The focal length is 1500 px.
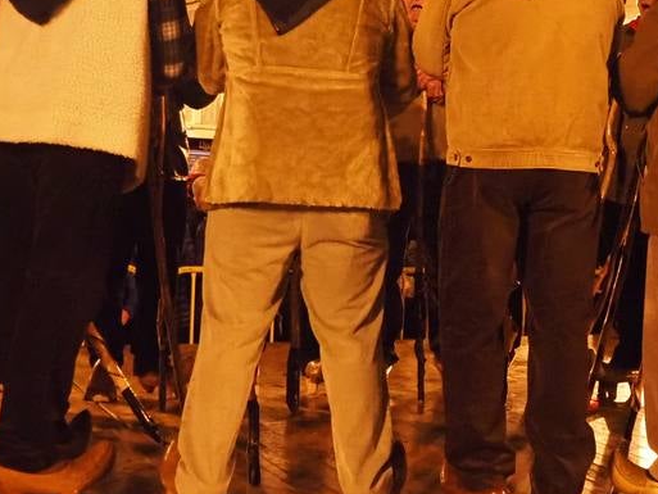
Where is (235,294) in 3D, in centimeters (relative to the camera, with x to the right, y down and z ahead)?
(-29, 15, 480)

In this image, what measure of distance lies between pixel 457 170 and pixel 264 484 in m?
1.49

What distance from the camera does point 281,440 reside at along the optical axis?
6465 mm

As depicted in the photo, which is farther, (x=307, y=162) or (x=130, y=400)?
(x=130, y=400)

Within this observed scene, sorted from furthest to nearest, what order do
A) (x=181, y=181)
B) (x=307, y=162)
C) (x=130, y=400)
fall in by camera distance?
(x=181, y=181) > (x=130, y=400) > (x=307, y=162)

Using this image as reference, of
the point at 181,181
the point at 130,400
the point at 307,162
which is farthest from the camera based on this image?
the point at 181,181

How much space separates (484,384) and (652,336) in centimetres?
71

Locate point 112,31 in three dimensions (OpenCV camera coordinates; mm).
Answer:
(-683, -681, 4753)

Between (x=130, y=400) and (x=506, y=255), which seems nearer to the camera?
(x=506, y=255)

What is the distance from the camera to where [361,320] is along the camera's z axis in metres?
4.82

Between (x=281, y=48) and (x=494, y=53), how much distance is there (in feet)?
2.23

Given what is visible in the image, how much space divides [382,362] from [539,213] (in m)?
0.70

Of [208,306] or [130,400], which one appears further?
[130,400]

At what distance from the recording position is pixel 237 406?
189 inches

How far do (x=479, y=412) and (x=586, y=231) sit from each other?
671 millimetres

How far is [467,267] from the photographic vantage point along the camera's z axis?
189 inches

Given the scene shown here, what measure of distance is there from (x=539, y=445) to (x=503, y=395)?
0.20 meters

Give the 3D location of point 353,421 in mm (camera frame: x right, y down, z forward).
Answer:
(81, 553, 4844)

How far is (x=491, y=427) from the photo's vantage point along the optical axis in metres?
4.80

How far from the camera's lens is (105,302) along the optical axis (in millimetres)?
6863

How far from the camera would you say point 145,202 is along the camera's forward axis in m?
6.85

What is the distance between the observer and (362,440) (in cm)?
487

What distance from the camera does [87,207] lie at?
4.77 meters
